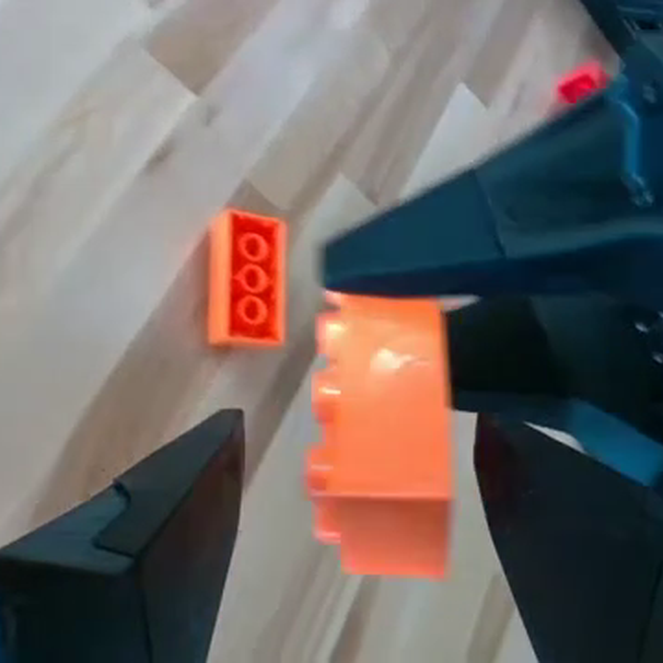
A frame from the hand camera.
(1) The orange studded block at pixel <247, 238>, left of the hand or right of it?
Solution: Looks like left.
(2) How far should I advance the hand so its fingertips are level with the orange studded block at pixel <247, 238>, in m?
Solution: That'd be 0.201 meters.
